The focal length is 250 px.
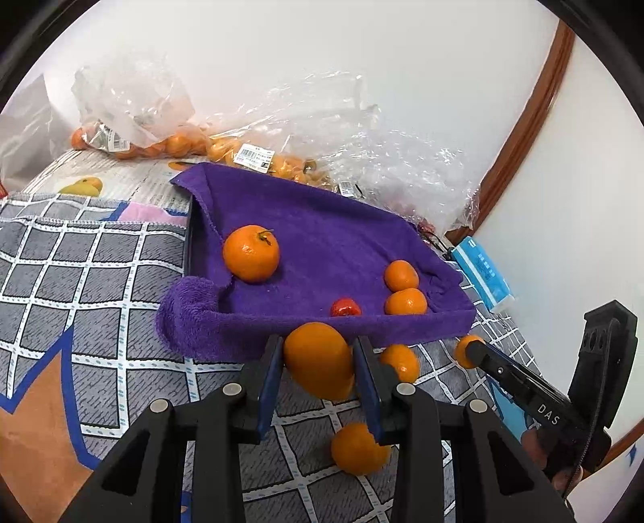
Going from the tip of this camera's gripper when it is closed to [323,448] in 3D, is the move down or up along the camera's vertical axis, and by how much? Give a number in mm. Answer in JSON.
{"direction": "down", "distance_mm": 63}

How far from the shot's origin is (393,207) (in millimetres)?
424

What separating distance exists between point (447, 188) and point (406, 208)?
89 mm

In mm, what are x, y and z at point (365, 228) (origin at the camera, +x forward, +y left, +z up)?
(361, -72, 77)

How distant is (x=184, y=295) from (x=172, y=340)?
0.089 ft

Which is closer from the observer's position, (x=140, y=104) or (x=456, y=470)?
(x=456, y=470)

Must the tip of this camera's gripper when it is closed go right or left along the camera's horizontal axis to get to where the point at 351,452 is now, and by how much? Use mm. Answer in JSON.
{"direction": "right", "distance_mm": 18}

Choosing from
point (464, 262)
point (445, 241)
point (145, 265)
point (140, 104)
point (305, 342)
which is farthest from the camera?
point (445, 241)

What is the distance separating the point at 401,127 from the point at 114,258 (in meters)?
0.554

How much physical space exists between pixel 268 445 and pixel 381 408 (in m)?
0.076

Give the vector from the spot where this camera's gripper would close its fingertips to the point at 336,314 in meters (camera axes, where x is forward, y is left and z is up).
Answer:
(0.056, -0.014, 0.009)

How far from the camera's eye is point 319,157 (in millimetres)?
388

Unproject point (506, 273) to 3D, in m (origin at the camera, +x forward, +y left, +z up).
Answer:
(0.560, -0.543, 0.018)

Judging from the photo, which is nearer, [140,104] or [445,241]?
[140,104]

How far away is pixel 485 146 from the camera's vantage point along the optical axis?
0.511 m

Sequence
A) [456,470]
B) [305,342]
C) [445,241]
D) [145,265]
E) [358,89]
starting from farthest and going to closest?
[445,241] > [358,89] > [145,265] > [305,342] > [456,470]

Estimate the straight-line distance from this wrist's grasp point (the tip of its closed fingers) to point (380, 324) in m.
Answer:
0.065

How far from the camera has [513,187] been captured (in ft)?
1.758

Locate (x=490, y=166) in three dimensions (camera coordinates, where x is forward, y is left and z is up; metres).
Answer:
(0.566, -0.535, 0.351)

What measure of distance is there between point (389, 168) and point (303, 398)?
1.228 feet

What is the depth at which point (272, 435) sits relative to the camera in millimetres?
115

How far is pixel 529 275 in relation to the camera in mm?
494

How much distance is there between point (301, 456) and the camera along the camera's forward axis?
0.362ft

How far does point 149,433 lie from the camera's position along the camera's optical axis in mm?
51

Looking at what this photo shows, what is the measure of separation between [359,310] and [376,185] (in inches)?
10.95

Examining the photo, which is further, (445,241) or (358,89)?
(445,241)

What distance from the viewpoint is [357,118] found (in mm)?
383
